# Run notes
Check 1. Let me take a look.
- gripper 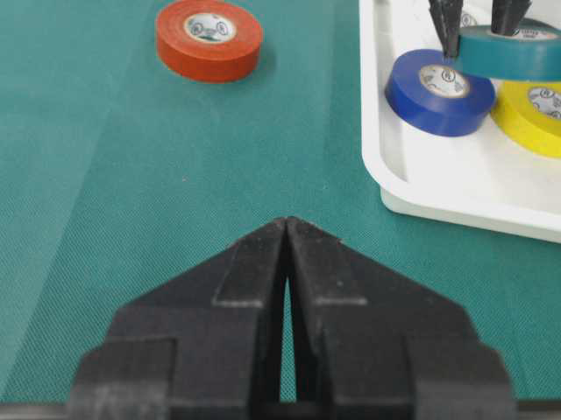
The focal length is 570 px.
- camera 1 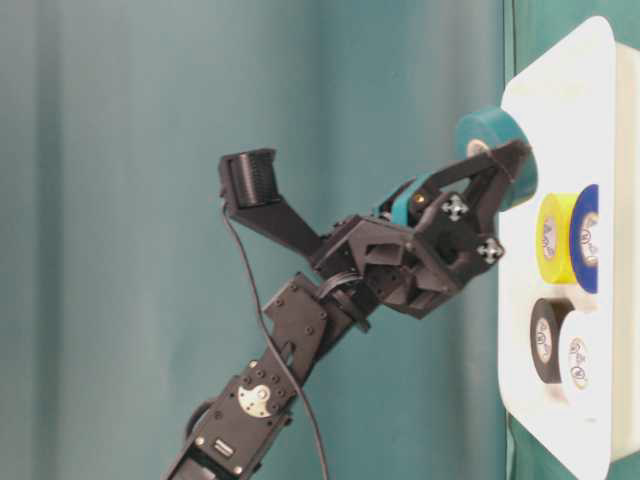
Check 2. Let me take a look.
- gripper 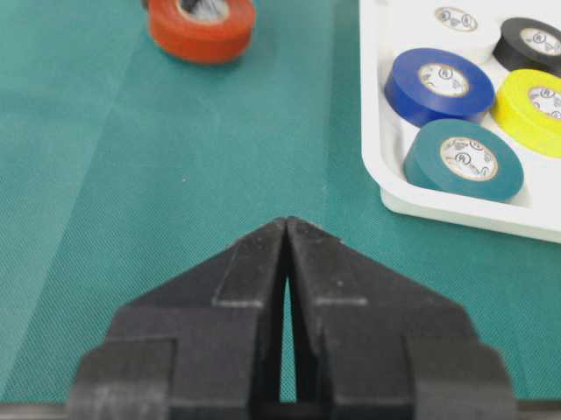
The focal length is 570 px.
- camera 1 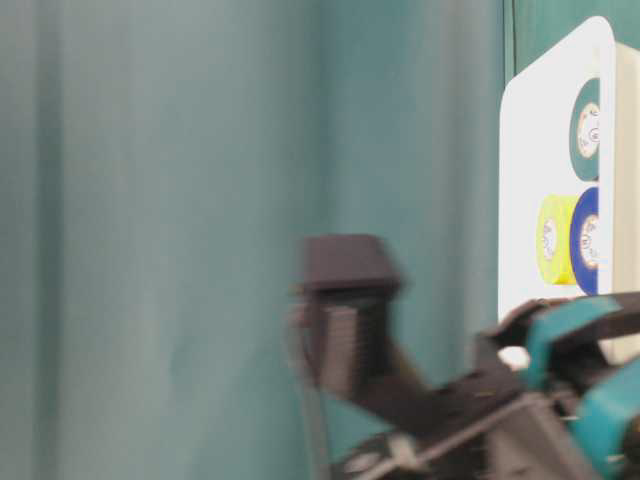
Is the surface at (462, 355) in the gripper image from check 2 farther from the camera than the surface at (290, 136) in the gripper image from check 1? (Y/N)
N
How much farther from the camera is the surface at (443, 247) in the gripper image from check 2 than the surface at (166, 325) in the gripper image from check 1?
22.5 cm
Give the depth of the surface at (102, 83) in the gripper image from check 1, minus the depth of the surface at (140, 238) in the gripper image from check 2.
7.4 cm
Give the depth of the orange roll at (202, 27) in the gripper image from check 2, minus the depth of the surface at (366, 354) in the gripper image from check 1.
29.6 cm
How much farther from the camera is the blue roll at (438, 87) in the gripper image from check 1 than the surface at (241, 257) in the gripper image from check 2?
26.9 cm
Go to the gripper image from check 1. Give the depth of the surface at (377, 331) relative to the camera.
~8.6 cm
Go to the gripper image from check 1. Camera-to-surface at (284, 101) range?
~37.7 cm
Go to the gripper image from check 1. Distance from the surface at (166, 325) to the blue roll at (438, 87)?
~33.3 cm
